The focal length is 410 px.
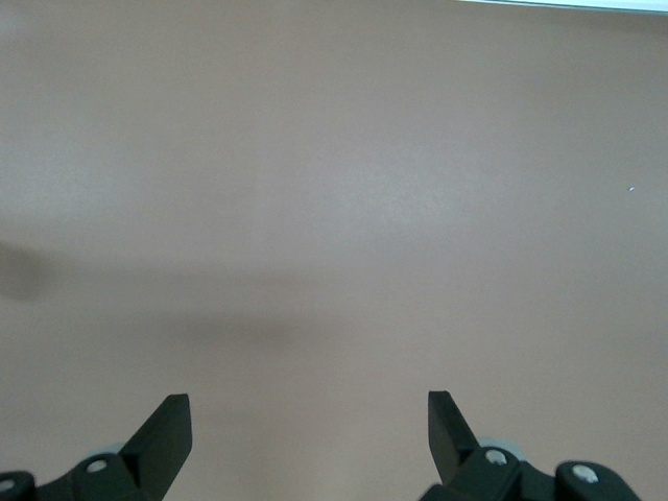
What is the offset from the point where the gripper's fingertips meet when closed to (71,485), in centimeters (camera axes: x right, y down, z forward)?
(-5.5, -0.2, -6.4)

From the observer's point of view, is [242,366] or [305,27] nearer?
[305,27]

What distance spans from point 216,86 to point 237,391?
1.585ft

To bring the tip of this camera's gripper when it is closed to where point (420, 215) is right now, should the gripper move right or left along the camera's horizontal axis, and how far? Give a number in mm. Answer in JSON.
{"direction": "right", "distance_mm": 141}

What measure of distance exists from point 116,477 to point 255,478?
2.169ft

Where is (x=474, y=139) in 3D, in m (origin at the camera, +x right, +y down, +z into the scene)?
(0.212, -0.174, 0.621)

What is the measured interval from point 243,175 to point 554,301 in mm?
532

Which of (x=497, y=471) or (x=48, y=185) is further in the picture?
(x=48, y=185)

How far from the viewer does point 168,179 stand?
0.624 meters

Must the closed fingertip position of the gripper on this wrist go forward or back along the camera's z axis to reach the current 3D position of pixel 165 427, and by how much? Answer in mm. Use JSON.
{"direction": "back", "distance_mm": 36}

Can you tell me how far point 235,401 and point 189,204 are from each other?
32.7 cm

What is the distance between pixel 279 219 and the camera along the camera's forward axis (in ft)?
2.069

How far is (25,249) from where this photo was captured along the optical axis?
24.92 inches

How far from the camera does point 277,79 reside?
61.0 centimetres

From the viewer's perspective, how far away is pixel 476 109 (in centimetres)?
61.7

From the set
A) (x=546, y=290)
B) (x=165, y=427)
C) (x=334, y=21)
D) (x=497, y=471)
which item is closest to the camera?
(x=497, y=471)

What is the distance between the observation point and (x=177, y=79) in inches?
24.01

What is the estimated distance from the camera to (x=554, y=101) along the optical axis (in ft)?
2.023

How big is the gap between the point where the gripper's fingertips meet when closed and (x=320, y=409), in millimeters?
535

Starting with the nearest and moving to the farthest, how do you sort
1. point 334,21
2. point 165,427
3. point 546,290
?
point 165,427, point 334,21, point 546,290

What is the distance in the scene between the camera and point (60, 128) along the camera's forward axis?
2.020 ft

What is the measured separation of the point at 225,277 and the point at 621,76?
687mm

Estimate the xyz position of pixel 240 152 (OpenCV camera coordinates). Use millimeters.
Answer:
(-148, -153, 621)

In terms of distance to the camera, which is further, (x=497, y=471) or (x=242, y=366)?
(x=242, y=366)

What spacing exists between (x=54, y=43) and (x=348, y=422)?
2.445 feet

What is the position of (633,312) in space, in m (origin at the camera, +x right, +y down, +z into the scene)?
(0.479, 0.098, 0.647)

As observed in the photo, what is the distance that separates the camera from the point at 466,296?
0.644m
